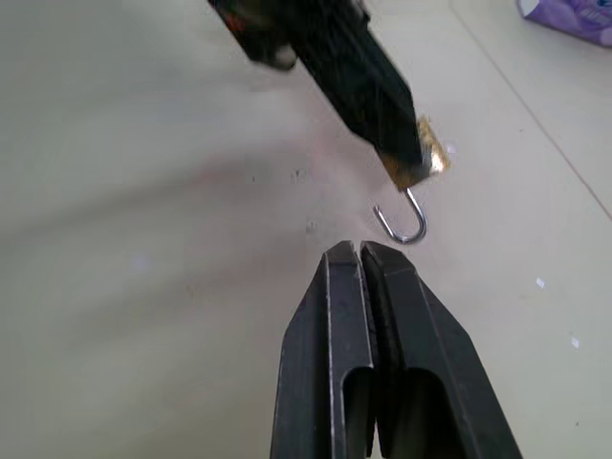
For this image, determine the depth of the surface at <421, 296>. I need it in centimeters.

6.9 cm

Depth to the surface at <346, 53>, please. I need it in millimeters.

123 mm

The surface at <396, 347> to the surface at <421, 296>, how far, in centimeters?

1.2 cm

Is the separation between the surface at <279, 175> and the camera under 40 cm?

yes

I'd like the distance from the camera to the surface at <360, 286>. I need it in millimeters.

73 mm

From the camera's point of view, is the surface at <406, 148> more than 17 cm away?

no

